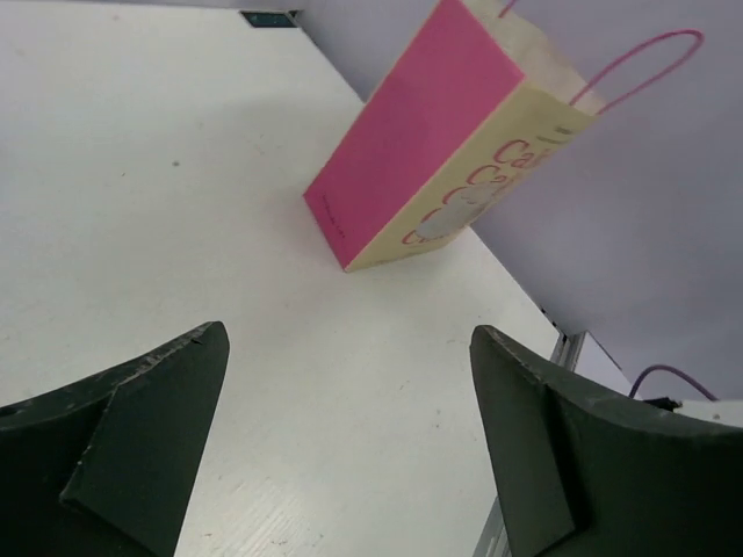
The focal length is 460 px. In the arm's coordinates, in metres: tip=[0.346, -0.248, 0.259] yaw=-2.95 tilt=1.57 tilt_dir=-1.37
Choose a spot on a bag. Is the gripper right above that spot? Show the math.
Bag: at (481, 99)
Spot straight below the gripper: (151, 495)
Error right in the picture ≈ 0.118 m
Error up in the picture ≈ 0.269 m
Picture right, in the arm's axes = (cos(yaw), sin(yaw)) = (cos(-2.95), sin(-2.95)) = (-0.982, -0.190)
Picture up, in the arm's axes = (-sin(yaw), cos(yaw)) = (0.190, -0.982)
Move = error right × picture right + error up × picture up = 0.118 × (-0.982, -0.190) + 0.269 × (0.190, -0.982) = (-0.065, -0.287) m
Goal = tip + move = (0.346, -0.248) + (-0.065, -0.287) = (0.281, -0.535) m
Distance to move = √((-0.065)² + (-0.287)²) = 0.294 m
Lined up (within 0.02 m)? 0.294 ≥ 0.02, so no
